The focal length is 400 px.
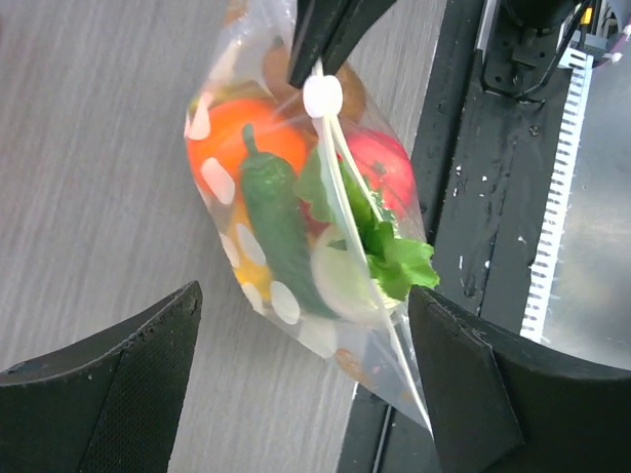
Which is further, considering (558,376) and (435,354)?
(435,354)

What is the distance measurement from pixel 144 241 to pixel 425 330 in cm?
31.7

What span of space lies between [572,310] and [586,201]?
113 millimetres

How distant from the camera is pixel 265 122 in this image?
0.206 meters

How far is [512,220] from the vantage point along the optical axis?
15.78 inches

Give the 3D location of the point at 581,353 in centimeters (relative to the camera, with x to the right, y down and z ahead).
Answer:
(26.6, 11.7, 39.6)

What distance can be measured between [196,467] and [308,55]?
1.179ft

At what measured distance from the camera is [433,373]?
4.57 inches

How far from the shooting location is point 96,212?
373mm

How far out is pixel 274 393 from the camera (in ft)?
1.215

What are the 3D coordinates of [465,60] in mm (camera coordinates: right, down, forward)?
(162, -190, 432)

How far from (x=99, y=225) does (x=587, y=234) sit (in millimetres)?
481

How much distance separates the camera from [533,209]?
0.403 m

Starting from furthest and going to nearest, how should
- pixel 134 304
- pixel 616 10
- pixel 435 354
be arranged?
pixel 616 10, pixel 134 304, pixel 435 354

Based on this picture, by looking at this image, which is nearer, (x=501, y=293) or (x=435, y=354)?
(x=435, y=354)

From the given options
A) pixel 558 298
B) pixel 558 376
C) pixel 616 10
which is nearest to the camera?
pixel 558 376

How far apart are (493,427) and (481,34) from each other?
0.447 m

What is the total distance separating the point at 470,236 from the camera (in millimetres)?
399

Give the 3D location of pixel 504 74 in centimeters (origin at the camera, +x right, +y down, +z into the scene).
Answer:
(19.4, -16.7, 41.0)

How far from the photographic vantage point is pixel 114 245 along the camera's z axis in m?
0.371

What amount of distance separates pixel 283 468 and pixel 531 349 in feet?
1.132

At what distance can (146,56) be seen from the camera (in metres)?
0.390

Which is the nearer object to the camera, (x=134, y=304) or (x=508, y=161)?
(x=134, y=304)
